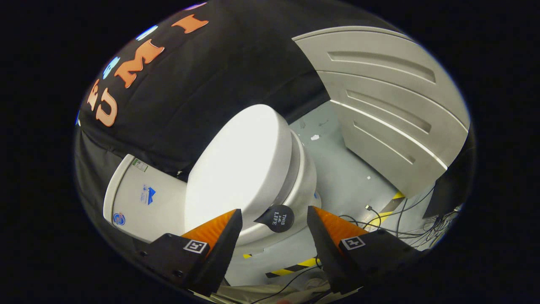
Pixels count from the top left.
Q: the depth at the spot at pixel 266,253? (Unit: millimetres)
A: 498 millimetres.
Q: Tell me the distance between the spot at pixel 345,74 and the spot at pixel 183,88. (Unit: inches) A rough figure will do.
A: 34 inches.
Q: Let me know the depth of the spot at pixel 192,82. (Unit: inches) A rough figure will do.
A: 24 inches.
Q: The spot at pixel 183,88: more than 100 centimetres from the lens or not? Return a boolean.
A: False
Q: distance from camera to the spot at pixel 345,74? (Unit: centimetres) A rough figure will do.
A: 25 centimetres.
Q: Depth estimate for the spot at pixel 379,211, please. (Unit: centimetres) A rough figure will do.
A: 39 centimetres.
